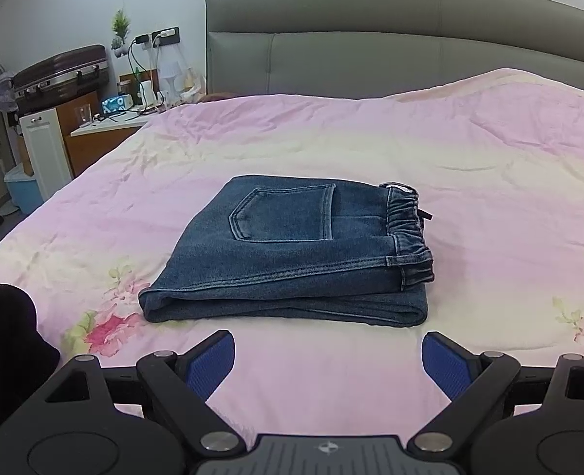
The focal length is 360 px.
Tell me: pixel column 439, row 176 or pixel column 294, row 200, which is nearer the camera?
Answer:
pixel column 294, row 200
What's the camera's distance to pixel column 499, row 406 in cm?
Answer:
6.9
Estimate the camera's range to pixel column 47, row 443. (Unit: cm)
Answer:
5.1
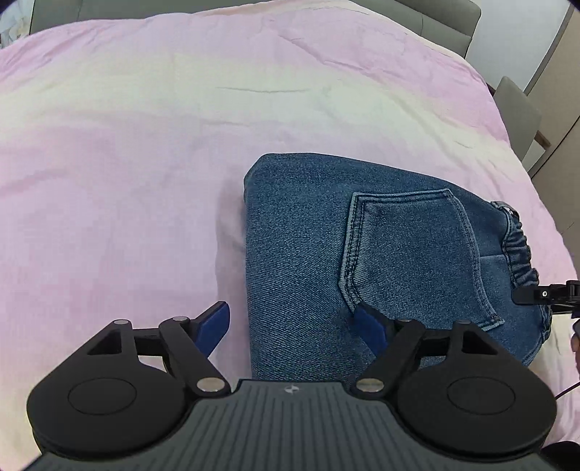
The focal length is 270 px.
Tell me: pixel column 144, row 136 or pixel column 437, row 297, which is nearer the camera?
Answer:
pixel column 437, row 297
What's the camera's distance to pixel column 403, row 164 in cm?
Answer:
31.9
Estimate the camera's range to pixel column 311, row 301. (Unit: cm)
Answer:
15.5
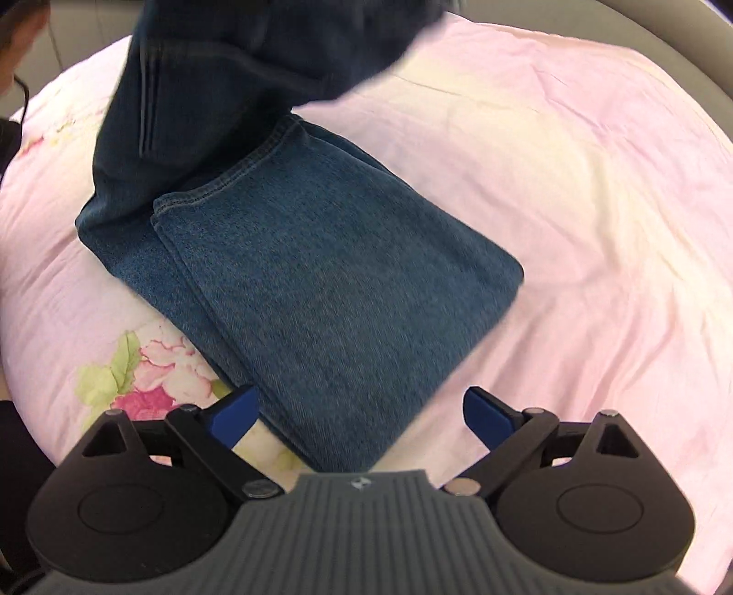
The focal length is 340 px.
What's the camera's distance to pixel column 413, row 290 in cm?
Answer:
24.6
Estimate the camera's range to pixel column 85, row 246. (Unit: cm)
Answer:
26.0
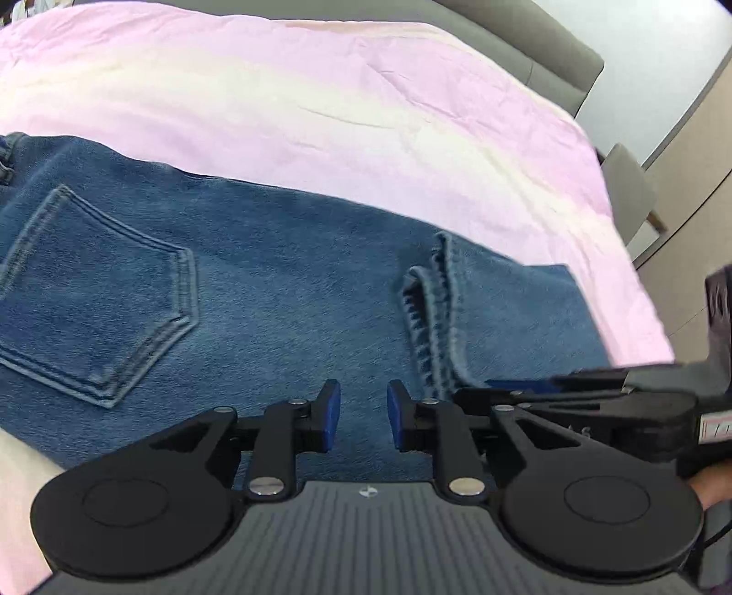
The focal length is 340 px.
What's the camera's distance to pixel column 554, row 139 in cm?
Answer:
80.7
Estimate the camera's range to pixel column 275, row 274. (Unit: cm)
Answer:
24.3
